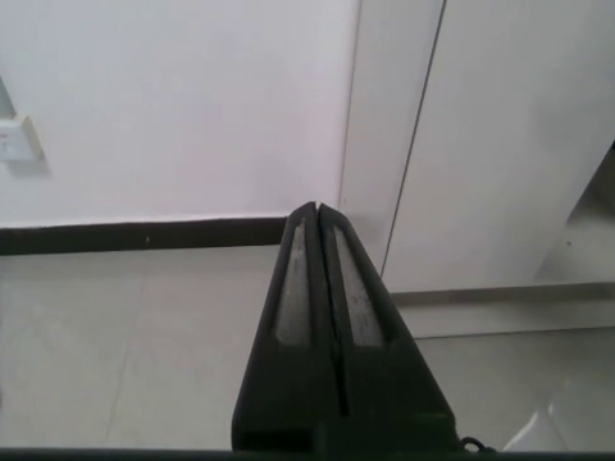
1. Depth estimate for the floor at (131, 346), please. Measure in m.
About 0.587 meters
2. Figure out whether pixel (449, 174) or pixel (543, 356) is nearer the camera.
Pixel (449, 174)
3. From where this photo was taken, how far away is pixel (23, 160) in m?
About 0.584 meters
